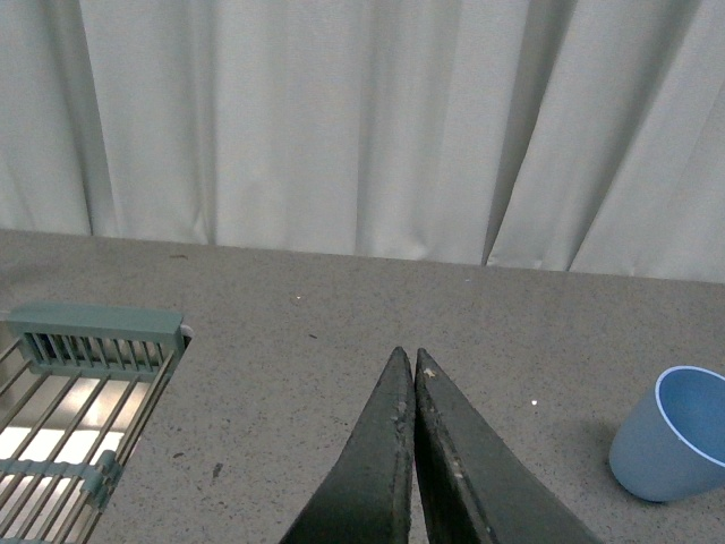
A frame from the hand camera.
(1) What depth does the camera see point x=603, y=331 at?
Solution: 55.8 cm
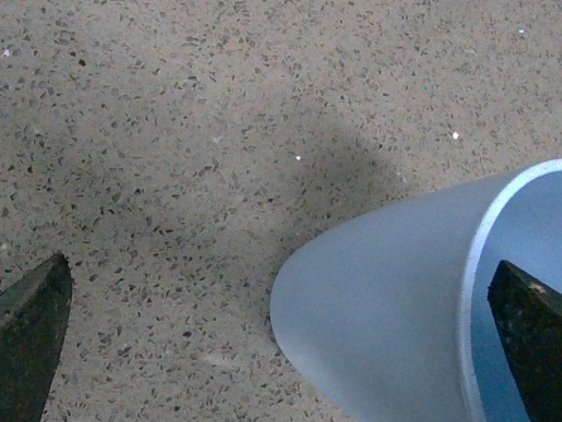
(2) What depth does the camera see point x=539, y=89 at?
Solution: 28.9 cm
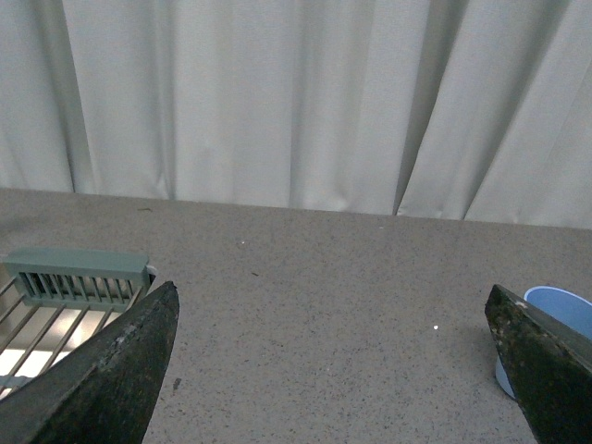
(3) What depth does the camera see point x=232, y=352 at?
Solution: 40.3 cm
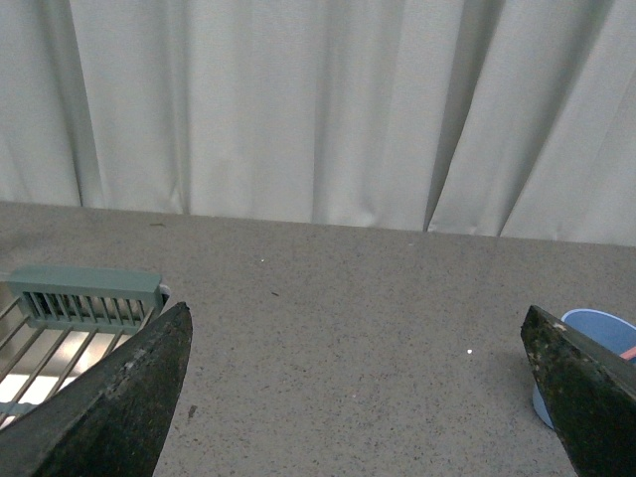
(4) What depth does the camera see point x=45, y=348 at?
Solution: 45.1 cm
